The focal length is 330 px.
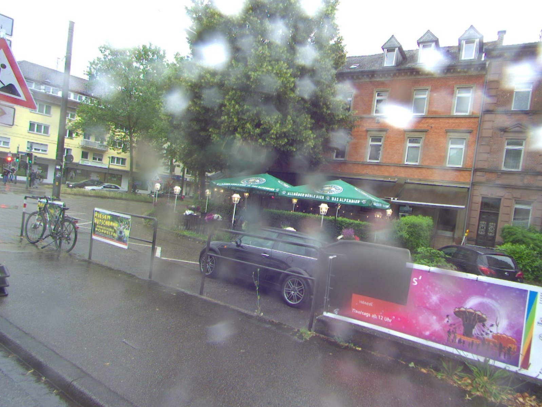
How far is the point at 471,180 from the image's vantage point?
70.6 feet

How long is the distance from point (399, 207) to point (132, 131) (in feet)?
105

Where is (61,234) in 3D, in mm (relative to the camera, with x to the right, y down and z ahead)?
(-4568, 660, 7552)

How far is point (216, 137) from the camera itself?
1872cm

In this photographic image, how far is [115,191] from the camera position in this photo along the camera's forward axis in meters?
38.2

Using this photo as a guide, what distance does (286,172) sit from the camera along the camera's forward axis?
28958mm

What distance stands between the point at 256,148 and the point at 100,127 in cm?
2235

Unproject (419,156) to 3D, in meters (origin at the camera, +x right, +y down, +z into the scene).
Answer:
(10.68, -3.24, 23.52)

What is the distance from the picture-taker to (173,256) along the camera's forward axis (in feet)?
34.4

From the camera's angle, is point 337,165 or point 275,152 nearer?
point 275,152

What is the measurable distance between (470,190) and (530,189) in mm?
3277

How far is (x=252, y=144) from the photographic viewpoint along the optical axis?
18386 mm

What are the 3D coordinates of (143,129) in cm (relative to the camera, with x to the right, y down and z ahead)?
(-1407, -786, 3796)

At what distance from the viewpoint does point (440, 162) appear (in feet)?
74.2

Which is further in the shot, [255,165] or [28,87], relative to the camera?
[255,165]

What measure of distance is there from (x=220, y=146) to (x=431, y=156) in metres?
14.6

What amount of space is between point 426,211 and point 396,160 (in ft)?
13.6

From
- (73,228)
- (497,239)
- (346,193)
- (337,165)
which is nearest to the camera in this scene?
(73,228)

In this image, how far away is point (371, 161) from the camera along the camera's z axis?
25384mm

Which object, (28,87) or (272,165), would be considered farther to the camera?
(272,165)

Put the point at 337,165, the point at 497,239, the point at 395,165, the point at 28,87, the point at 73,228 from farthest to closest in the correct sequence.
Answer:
the point at 337,165 > the point at 395,165 > the point at 497,239 > the point at 73,228 > the point at 28,87

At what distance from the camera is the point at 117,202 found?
30526mm

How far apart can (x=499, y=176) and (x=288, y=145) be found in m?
13.7
